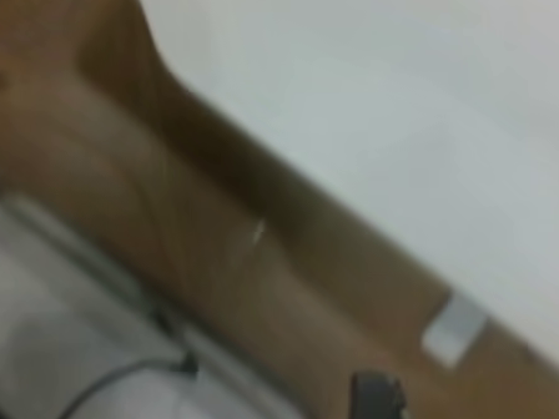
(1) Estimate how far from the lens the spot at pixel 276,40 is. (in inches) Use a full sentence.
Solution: The spot at pixel 276,40 appears at a camera distance of 14 in.
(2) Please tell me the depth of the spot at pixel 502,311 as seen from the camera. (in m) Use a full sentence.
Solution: Relative to the camera, the spot at pixel 502,311 sits at a depth of 0.35 m.
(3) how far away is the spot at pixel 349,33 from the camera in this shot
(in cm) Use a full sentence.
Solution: The camera is separated from the spot at pixel 349,33 by 36 cm.
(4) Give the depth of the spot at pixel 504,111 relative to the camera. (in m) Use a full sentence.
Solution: Seen from the camera, the spot at pixel 504,111 lies at a depth of 0.35 m.
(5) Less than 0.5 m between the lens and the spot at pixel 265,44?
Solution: yes
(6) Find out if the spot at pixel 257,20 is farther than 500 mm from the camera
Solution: no
